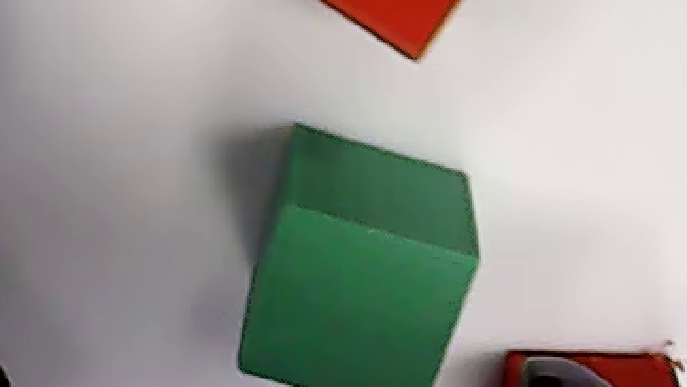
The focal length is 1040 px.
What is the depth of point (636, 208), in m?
0.122
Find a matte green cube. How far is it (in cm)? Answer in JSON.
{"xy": [368, 263], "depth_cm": 10.5}
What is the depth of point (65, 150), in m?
0.118
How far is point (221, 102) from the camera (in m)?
0.116
